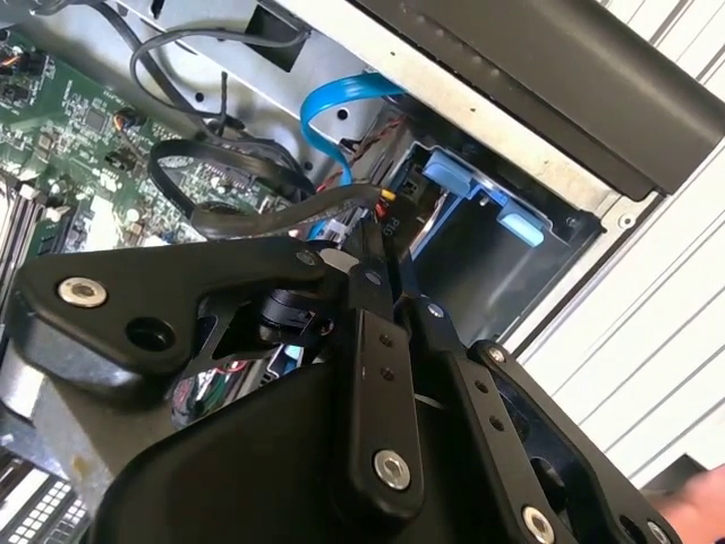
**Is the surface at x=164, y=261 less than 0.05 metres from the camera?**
no

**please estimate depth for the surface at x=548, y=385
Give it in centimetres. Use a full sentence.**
From where the picture was taken, the surface at x=548, y=385 is about 36.0 centimetres away.

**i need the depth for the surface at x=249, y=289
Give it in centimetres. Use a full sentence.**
From the viewpoint of this photo, the surface at x=249, y=289 is 9.6 centimetres away.

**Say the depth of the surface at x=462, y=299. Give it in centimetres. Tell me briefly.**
The depth of the surface at x=462, y=299 is 22.2 centimetres.

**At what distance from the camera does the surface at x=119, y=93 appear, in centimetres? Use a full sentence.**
From where the picture was taken, the surface at x=119, y=93 is about 28.9 centimetres away.

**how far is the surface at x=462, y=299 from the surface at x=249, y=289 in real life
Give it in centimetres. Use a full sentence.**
The vector from the surface at x=249, y=289 to the surface at x=462, y=299 has a length of 14.6 centimetres.

